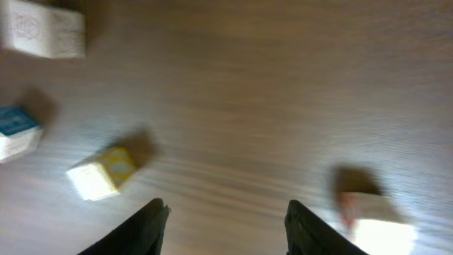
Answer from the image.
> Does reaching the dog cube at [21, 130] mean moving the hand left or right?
Left, I think.
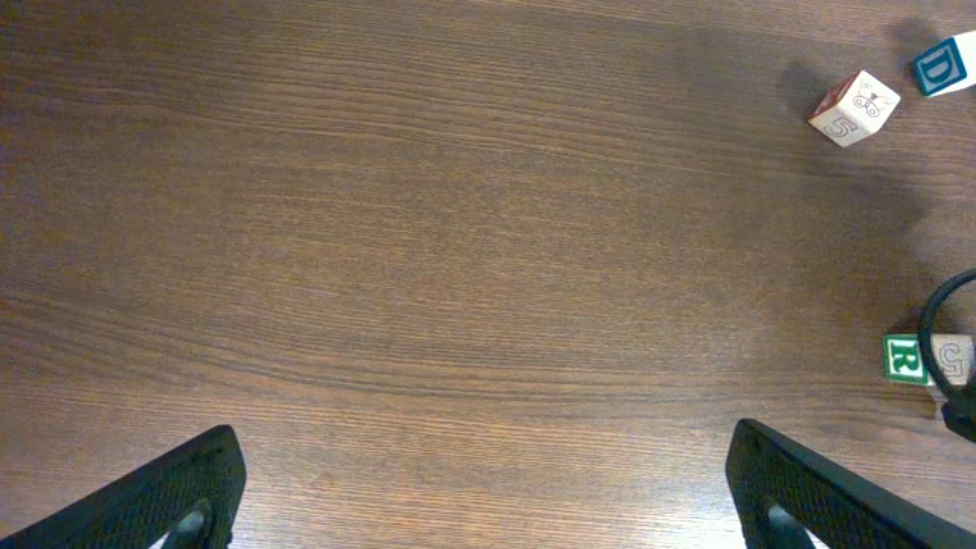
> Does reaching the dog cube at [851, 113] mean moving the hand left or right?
Right, I think.
